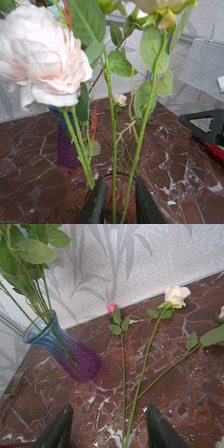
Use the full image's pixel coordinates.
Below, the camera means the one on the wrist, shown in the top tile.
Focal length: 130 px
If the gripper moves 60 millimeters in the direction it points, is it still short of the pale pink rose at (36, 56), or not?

No

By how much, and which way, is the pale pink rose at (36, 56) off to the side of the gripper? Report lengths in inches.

2.1 inches left

